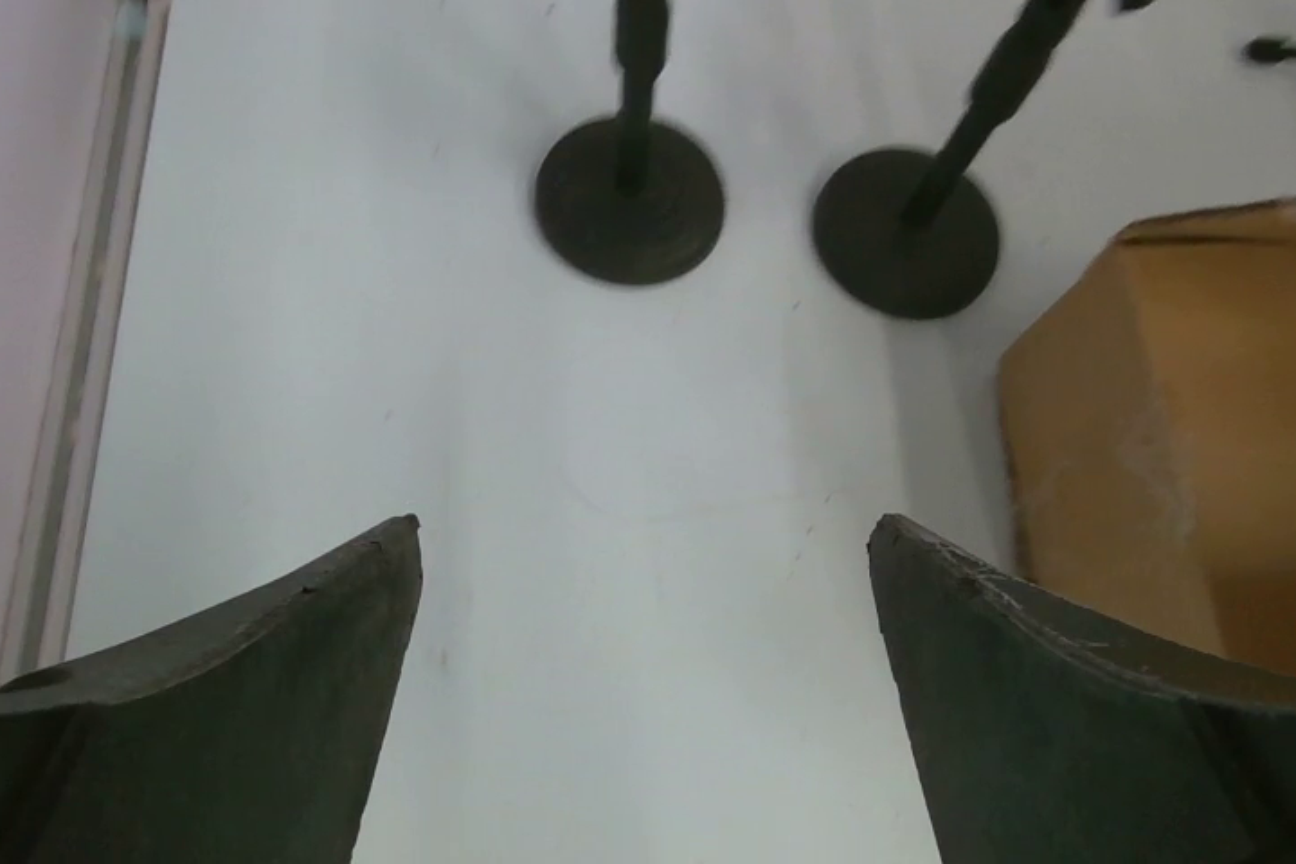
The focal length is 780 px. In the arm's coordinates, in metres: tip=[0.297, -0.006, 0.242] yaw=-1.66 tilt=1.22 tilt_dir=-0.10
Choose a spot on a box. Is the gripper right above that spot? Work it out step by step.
Box: at (1217, 414)
Going straight down, the gripper lands at: (628, 642)
Error right in the picture ≈ 0.218 m
Error up in the picture ≈ 0.071 m
Picture right, in the arm's axes = (cos(yaw), sin(yaw)) = (cos(-1.66), sin(-1.66)) = (-0.089, -0.996)
Picture up, in the arm's axes = (-sin(yaw), cos(yaw)) = (0.996, -0.089)
Move = error right * picture right + error up * picture up = 0.218 * (-0.089, -0.996) + 0.071 * (0.996, -0.089) = (0.051, -0.223) m
Target = tip + move = (0.297, -0.006) + (0.051, -0.223) = (0.348, -0.229) m
Length of the move = sqrt(0.051^2 + (-0.223)^2) = 0.229 m
Lined up (within 0.02 m)? 0.229 >= 0.02, so no
